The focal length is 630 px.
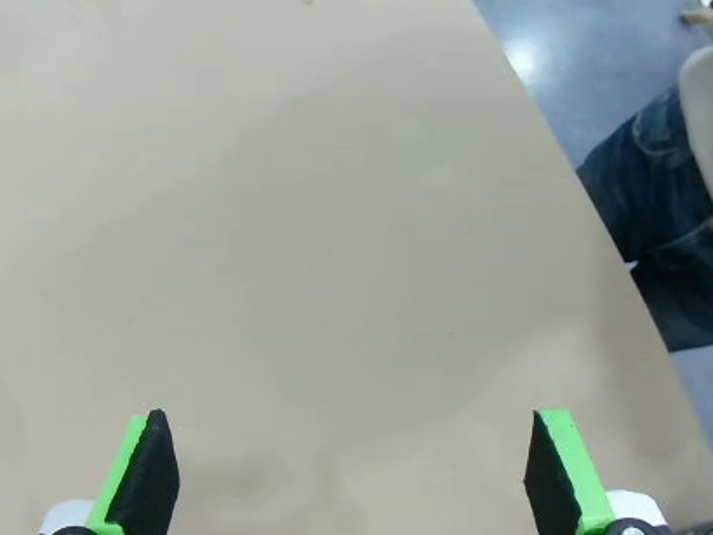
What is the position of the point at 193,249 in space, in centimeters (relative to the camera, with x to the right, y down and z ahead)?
(-12.5, -1.4, 47.6)

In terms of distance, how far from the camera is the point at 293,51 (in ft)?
1.85

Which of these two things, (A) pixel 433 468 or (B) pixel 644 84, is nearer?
(A) pixel 433 468

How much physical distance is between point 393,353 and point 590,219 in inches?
9.67

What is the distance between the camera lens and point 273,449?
0.44 metres

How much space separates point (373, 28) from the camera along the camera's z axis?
597 mm

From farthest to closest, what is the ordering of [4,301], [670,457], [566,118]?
[566,118]
[670,457]
[4,301]

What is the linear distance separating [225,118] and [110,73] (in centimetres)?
11.3

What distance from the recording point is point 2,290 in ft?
1.40

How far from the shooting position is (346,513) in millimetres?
436

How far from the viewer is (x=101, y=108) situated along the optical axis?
0.50 m

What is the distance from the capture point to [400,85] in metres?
0.58

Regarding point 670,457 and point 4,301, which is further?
point 670,457

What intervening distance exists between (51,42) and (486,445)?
0.51 meters

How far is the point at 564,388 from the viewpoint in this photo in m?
0.51

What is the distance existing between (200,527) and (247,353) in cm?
13.2

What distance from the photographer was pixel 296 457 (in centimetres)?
44.2

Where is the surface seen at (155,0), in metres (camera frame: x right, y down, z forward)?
(-0.193, -0.254, 0.548)

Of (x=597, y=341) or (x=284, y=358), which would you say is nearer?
(x=284, y=358)

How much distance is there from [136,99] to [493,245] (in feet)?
1.09

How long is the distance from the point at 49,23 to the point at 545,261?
1.668 ft

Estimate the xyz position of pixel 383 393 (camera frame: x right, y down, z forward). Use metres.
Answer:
(0.020, 0.096, 0.475)

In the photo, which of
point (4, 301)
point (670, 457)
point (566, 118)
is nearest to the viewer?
point (4, 301)
